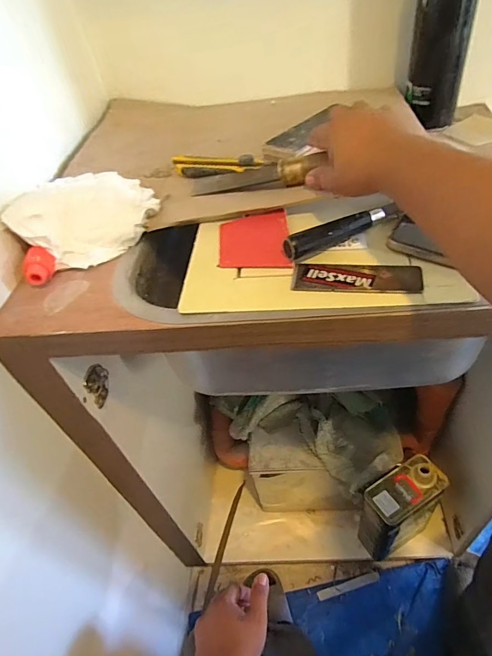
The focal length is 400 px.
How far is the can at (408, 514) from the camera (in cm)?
90.7
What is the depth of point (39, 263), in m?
0.446
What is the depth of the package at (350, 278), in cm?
41.9
